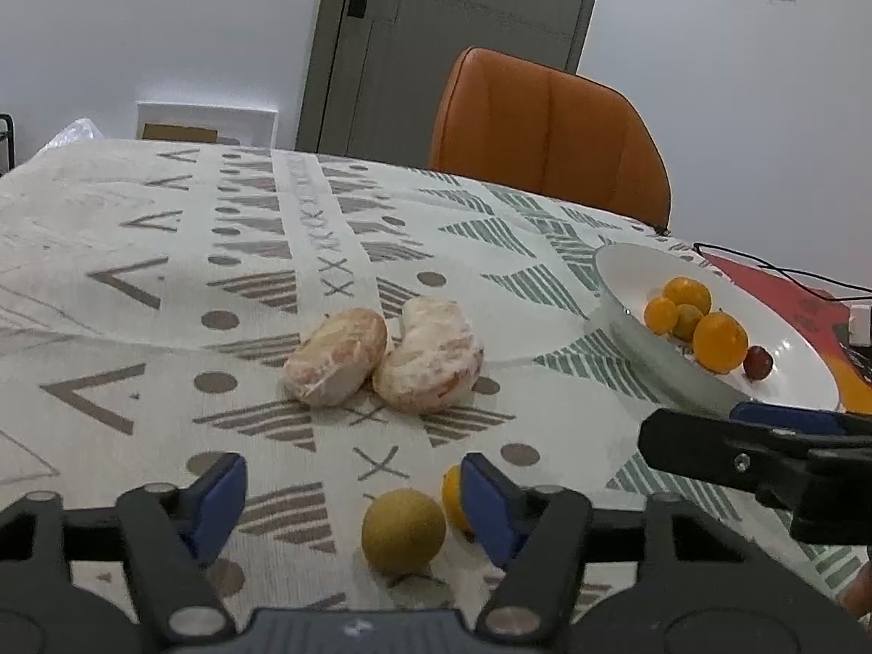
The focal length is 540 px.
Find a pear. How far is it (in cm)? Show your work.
Position in the image: (403, 531)
Edges: (364, 515), (439, 553)
Apparent size = √((439 − 364)² + (553 − 515)²) = 84 px
Actual size ≈ 2.6 cm
Distance from the camera = focal length × actual size / apparent size = 540 × 2.6 / 84 = 16.7 cm
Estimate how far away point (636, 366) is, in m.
0.297
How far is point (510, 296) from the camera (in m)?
0.334
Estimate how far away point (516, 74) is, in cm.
77.3
